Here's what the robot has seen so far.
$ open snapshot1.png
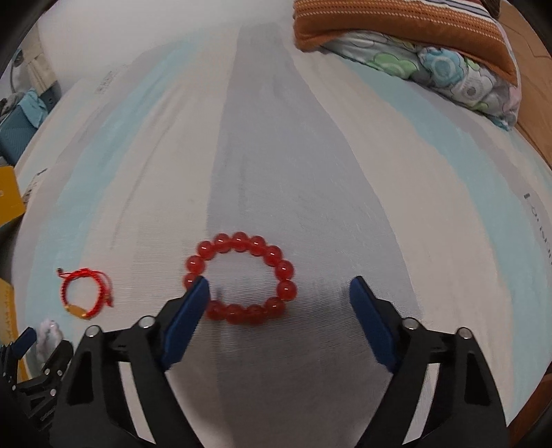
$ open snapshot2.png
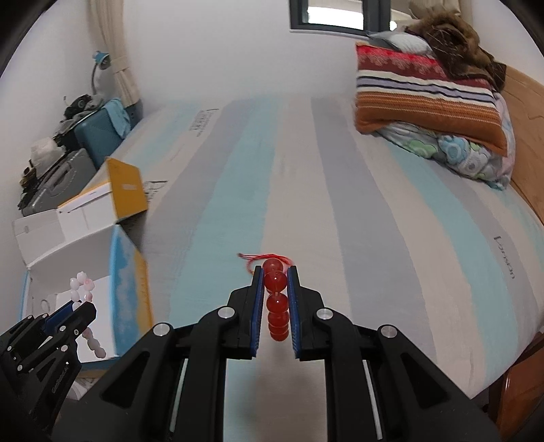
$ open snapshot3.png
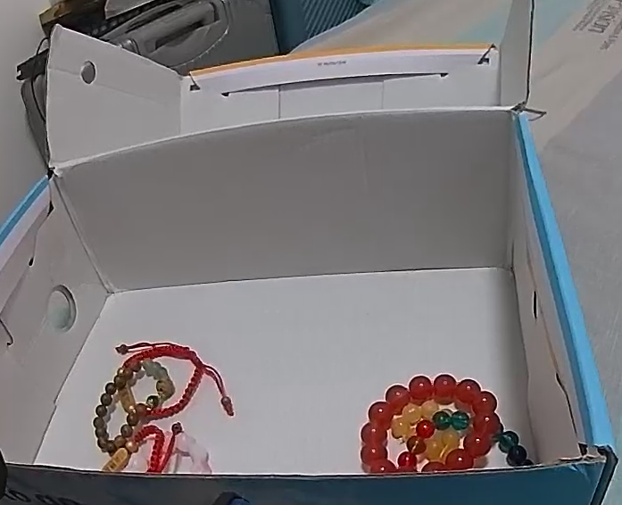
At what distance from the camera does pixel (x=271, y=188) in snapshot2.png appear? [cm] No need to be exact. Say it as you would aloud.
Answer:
Fifty-three centimetres.
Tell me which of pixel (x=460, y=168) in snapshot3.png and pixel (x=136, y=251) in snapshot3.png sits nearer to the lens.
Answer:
Pixel (x=460, y=168) in snapshot3.png.
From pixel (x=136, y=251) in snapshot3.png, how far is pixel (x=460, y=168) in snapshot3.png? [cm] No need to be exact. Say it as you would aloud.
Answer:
Twenty-five centimetres.
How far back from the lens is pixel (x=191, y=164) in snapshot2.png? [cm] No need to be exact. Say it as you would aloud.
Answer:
Sixty-five centimetres.
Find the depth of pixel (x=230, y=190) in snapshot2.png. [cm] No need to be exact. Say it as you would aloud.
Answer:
Fifty-three centimetres.
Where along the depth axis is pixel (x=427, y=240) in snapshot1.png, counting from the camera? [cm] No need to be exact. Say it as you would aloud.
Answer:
Sixteen centimetres.
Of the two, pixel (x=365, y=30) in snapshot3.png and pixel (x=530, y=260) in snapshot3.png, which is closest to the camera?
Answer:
Pixel (x=530, y=260) in snapshot3.png.
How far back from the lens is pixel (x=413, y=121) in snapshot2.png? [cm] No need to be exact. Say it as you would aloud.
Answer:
Sixty-one centimetres.
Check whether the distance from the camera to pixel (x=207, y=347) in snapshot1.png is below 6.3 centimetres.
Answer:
No.
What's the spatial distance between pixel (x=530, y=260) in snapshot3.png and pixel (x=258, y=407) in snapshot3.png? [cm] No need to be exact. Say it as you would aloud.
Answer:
Eighteen centimetres.
